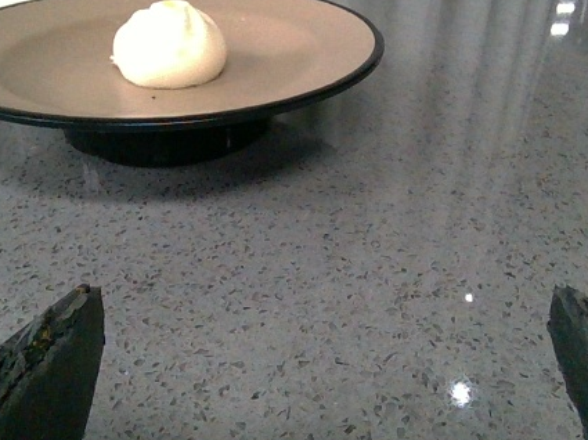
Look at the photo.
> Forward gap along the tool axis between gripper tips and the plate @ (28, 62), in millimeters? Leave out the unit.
210
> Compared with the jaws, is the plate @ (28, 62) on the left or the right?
left
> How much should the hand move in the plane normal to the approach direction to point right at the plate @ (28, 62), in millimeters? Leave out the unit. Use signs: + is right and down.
[-139, 24]
